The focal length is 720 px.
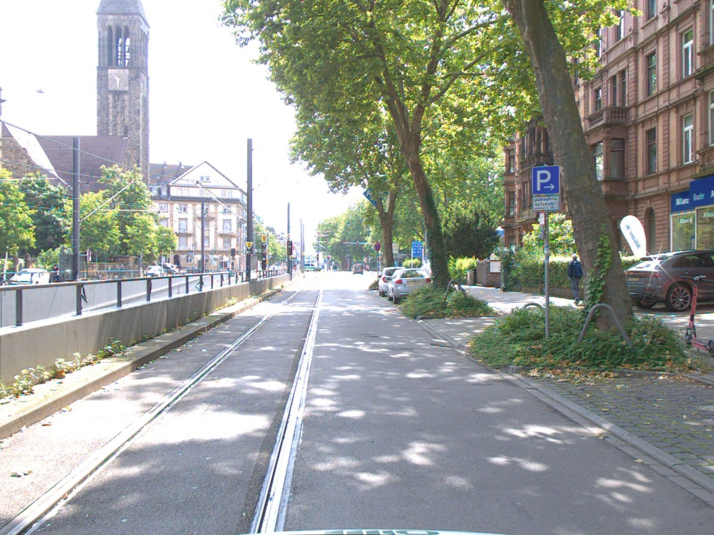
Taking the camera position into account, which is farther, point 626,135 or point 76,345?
point 626,135

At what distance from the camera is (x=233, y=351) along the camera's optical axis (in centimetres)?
1324

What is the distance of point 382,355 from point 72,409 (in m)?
6.37

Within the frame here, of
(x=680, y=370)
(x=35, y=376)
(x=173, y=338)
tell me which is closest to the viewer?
(x=35, y=376)

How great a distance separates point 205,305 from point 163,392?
1108cm

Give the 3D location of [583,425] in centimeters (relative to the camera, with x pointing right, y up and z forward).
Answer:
(226, -150, 724)

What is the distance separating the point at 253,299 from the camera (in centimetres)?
3034

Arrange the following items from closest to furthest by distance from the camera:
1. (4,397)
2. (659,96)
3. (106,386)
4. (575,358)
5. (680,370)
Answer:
1. (4,397)
2. (106,386)
3. (680,370)
4. (575,358)
5. (659,96)

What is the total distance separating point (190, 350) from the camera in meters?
13.2

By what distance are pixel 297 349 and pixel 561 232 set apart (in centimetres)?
2828

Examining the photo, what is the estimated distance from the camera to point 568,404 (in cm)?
839

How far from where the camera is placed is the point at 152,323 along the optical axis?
13.8m

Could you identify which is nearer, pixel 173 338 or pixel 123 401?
pixel 123 401

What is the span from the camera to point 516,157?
61.0 meters

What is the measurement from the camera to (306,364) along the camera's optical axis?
37.4 ft

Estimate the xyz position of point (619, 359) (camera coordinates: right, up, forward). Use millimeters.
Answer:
(3723, -1245, 10295)

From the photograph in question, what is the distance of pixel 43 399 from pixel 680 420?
6565 mm

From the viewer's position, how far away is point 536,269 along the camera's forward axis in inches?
1393

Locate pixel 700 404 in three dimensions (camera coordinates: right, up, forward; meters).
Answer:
(3.74, -1.42, 7.93)

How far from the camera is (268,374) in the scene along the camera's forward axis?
33.3 feet

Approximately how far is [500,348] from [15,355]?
7392 mm

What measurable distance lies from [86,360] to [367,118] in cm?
1908

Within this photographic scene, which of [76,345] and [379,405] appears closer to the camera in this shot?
[379,405]
